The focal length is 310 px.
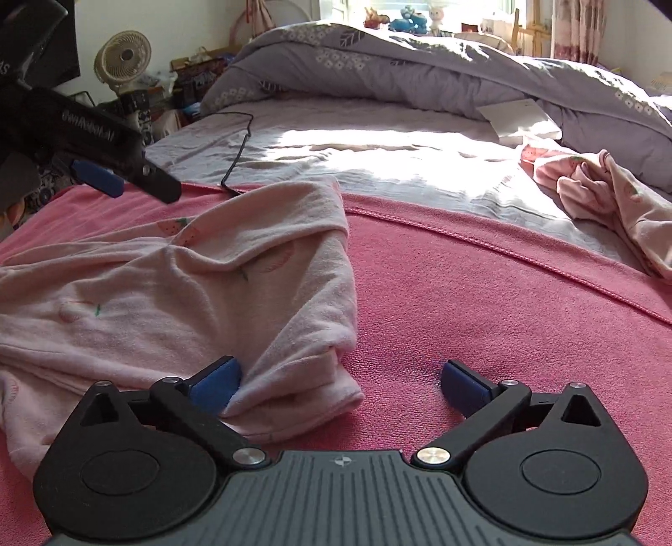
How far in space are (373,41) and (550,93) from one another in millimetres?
437

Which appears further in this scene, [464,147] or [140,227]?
[464,147]

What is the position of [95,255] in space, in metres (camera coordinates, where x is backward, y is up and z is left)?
(-0.183, 0.025, 0.187)

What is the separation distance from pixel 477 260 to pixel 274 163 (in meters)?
0.269

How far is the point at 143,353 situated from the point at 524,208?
356mm

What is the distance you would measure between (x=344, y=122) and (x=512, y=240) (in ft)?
1.422

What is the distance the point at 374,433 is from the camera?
0.405ft

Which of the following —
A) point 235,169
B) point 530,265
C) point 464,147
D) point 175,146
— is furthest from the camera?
point 175,146

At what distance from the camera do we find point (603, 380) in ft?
0.430

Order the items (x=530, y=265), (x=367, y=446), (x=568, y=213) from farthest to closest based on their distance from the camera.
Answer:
(x=568, y=213), (x=530, y=265), (x=367, y=446)

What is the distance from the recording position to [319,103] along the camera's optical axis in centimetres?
68.2

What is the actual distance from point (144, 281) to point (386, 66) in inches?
28.10

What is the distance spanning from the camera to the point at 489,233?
23.7 centimetres

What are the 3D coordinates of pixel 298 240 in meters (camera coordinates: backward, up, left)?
(-0.174, 0.027, 0.025)

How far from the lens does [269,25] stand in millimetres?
1648

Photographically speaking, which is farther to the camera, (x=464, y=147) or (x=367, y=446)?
(x=464, y=147)

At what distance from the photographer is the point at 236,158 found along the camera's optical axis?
15.14 inches

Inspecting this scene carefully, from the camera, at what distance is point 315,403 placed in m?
0.120

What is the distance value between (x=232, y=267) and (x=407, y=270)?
11.1 centimetres

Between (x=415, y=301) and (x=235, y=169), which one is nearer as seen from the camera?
(x=415, y=301)

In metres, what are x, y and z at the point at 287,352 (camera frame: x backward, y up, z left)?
(-0.130, -0.027, 0.023)

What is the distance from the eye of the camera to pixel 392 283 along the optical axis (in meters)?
0.196

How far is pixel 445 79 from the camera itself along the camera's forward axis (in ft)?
1.857
